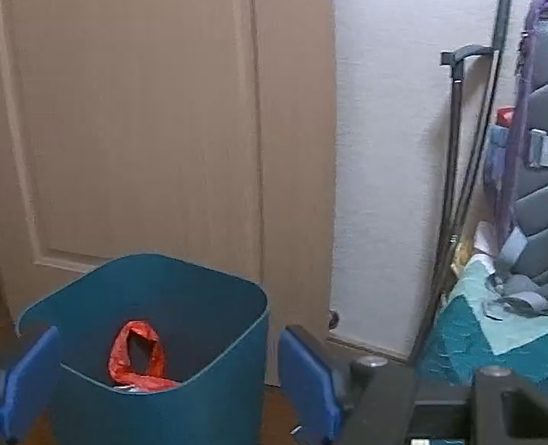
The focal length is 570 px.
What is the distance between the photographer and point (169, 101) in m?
0.94

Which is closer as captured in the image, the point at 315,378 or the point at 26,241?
the point at 315,378

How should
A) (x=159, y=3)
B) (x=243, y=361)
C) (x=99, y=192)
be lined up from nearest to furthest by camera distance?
(x=243, y=361) → (x=159, y=3) → (x=99, y=192)

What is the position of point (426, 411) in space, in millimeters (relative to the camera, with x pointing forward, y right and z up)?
(91, 27, -32)

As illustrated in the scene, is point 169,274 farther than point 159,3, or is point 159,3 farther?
point 159,3

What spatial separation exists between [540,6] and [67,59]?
2.614ft

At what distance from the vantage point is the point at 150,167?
1.01 metres

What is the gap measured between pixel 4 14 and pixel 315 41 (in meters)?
0.61

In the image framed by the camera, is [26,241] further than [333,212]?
Yes

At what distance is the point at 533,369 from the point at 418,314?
0.47m

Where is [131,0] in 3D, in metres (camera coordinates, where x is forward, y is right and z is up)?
(0.881, -0.231, 0.376)

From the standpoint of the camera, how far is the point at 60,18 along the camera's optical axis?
36.59 inches

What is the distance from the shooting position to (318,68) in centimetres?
84.8

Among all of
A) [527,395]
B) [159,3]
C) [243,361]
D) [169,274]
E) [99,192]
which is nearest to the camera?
[527,395]

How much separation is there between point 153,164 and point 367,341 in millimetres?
547

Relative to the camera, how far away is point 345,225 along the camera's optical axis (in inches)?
41.17

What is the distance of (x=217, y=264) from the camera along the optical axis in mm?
1053

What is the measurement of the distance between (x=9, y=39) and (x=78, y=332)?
65.9cm

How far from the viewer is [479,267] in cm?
77.9

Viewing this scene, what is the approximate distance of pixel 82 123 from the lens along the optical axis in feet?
3.31

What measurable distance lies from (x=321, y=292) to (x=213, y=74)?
422 millimetres

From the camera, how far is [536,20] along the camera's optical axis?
1.905 ft

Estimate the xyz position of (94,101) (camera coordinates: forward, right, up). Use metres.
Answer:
(0.981, -0.324, 0.222)
